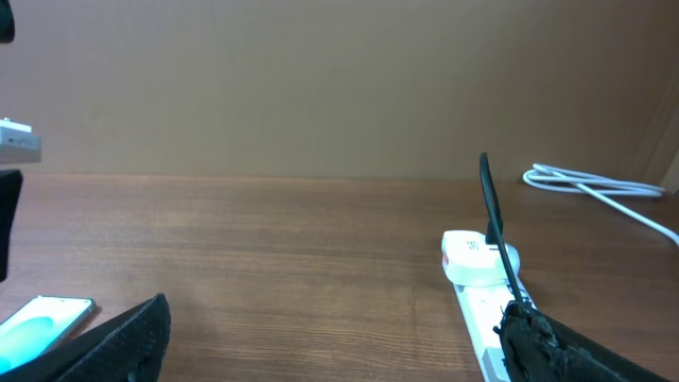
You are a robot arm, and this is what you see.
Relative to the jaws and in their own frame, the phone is 275 millimeters left, 174 millimeters down and 160 millimeters forward.
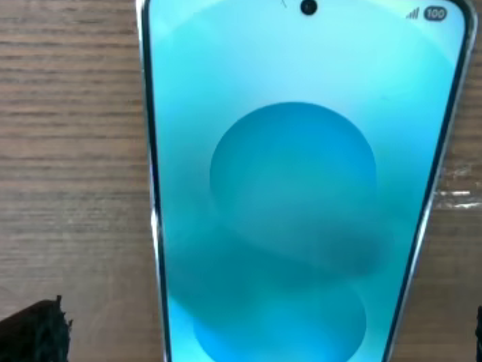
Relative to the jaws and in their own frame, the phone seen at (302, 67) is 6 millimeters right, 50 millimeters up and 25 millimeters forward.
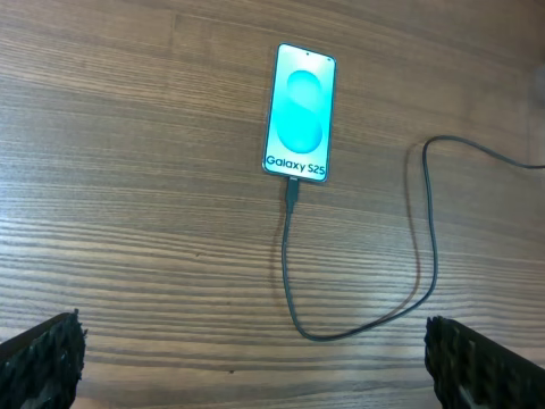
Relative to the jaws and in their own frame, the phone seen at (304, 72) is 46 millimeters right, 27 millimeters up and 351 millimeters forward.
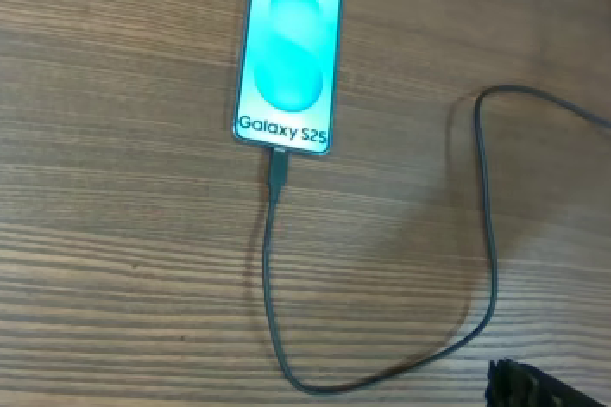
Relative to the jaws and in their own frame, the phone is 39 millimeters right, 3 millimeters up and 335 millimeters forward.
